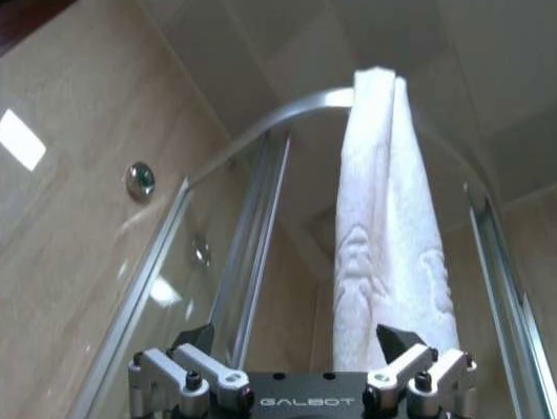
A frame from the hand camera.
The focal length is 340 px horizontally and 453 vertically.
Roughly how far is the point at (49, 385) from the clean white towel at (392, 226) in the actual scene? [inches]
Answer:
My estimate is 30.2 inches.
Roughly how far is the point at (291, 226) from the point at (68, 327) in the actual scene? [inches]
Answer:
My estimate is 41.8 inches.
Roughly how far is the point at (115, 284) from the point at (177, 145) in the actual scene? [inches]
Answer:
My estimate is 18.5 inches.
Roughly how far is the point at (210, 78) from the point at (441, 170) in the actual scene? [inches]
Answer:
My estimate is 38.0 inches.
What is the depth value of the point at (291, 226)? [inches]
Answer:
66.8 inches.
How far away from the viewer does the clean white towel at (392, 226) sit? [inches]
Answer:
Somewhere near 21.0 inches.
What's the distance from my viewpoint to the point at (115, 284)? [inches]
Answer:
36.7 inches or so.
